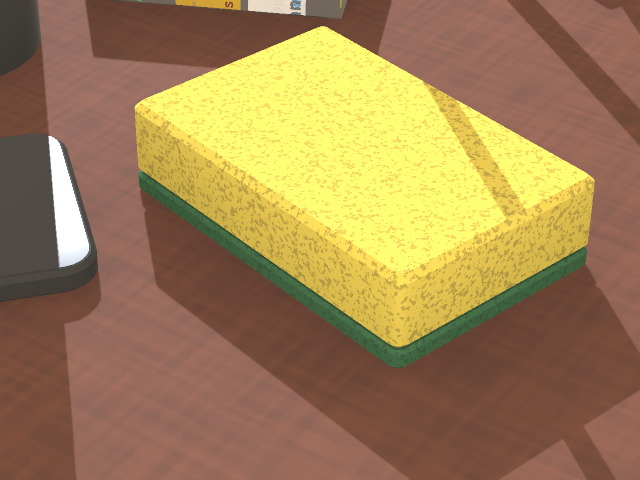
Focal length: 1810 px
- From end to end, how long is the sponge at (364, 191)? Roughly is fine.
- Looks like 12 cm.
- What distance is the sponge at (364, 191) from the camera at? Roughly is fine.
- 48 cm.
